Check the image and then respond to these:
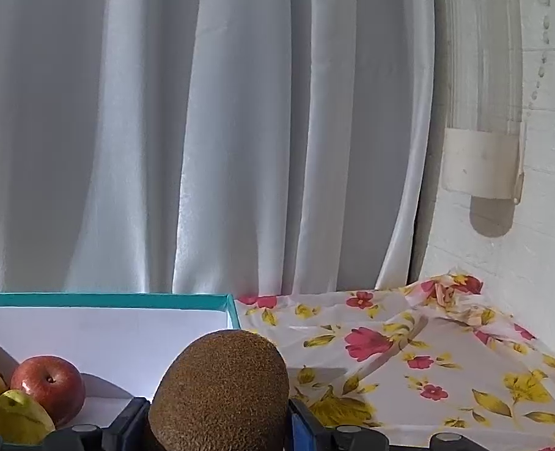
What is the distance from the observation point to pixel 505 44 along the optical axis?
51.7 centimetres

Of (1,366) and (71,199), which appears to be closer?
(1,366)

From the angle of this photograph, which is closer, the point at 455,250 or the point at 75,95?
the point at 75,95

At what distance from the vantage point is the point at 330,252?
2.208ft

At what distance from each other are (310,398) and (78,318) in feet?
0.760

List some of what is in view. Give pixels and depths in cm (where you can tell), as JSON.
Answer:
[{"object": "box", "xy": [87, 300], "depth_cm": 37.2}, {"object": "floral cloth", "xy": [422, 377], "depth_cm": 46.9}, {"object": "clear plastic tube", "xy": [480, 41]}]

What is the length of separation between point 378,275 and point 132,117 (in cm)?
44.5

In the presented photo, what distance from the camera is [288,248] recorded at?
0.649m

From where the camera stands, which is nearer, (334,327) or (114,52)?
(114,52)

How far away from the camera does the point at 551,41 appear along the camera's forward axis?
462 millimetres

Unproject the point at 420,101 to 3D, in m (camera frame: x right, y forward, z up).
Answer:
(0.216, 0.644, 0.189)

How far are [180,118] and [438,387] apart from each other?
1.437 ft

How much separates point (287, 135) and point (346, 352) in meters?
0.282

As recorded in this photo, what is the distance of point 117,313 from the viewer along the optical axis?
14.83 inches

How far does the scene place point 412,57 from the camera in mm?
648

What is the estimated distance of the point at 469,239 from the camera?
0.632 meters

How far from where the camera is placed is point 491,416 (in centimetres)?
39.4

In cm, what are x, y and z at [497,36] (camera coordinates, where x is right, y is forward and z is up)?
(29.4, 51.9, 25.7)
